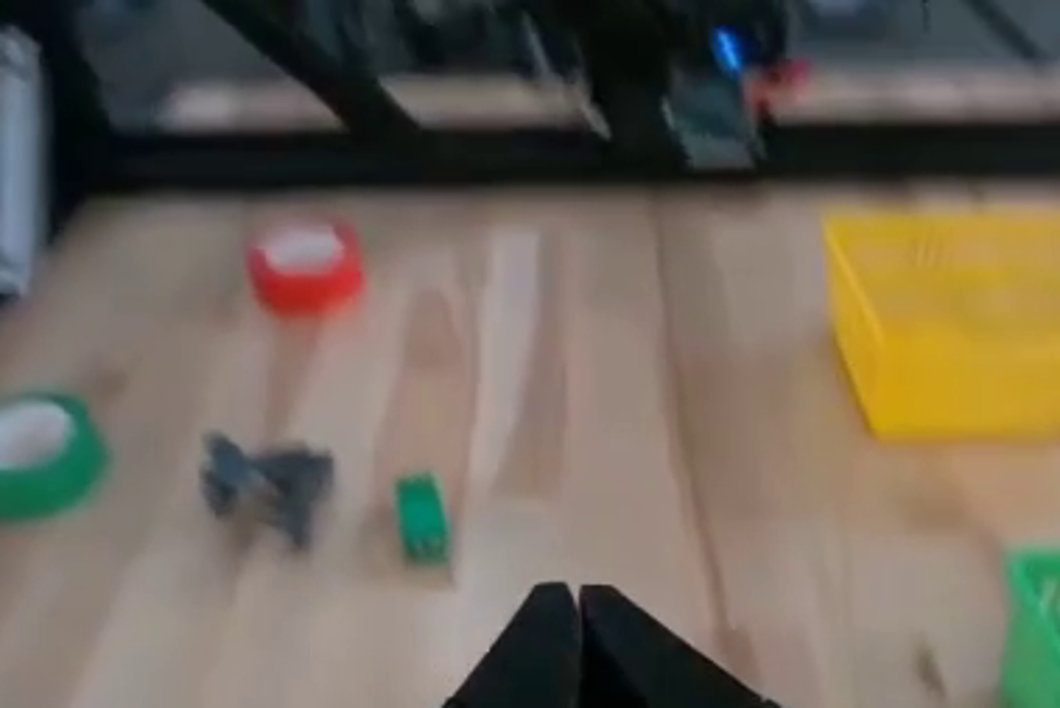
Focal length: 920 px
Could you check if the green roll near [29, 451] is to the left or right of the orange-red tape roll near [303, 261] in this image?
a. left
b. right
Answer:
a
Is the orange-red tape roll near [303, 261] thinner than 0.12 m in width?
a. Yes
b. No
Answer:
a
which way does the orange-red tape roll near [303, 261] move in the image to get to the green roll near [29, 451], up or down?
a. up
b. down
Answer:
b
